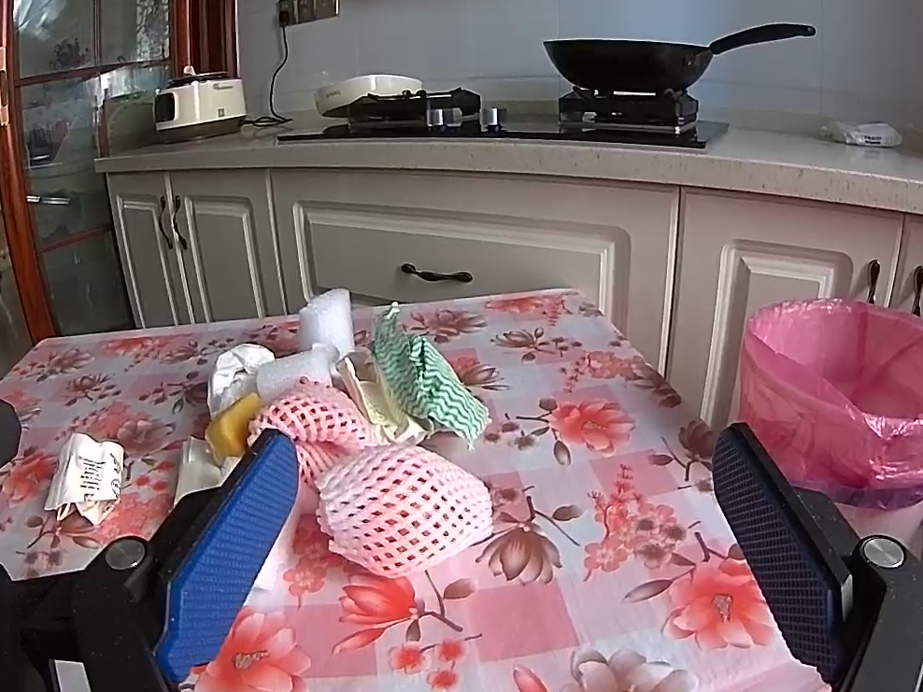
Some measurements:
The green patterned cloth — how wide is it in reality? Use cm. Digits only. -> 5.0
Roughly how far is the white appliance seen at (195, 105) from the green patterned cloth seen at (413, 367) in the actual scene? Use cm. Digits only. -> 138.1
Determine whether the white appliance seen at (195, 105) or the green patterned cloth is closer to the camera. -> green patterned cloth
